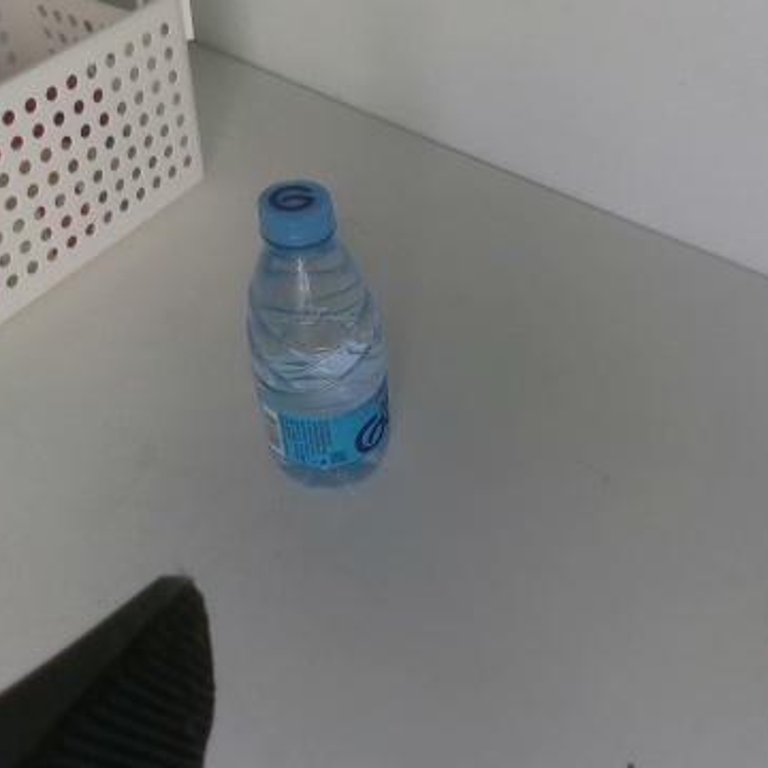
object width the bottle: 2.4 inches
